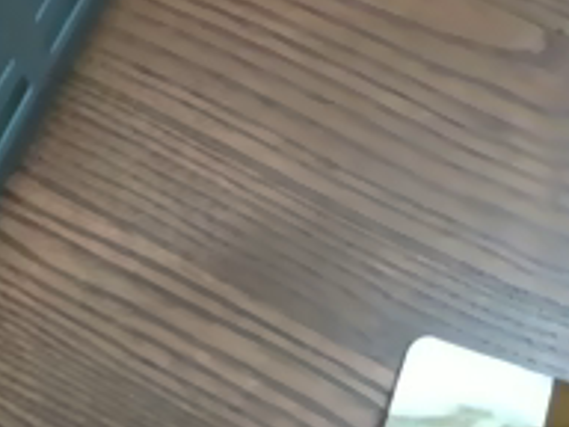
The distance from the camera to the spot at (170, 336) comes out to 11.9 inches.
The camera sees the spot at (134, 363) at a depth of 11.9 inches.
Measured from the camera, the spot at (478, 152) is 12.3 inches away.
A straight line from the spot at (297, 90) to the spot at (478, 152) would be 2.4 inches long.
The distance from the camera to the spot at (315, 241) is 12.1 inches.
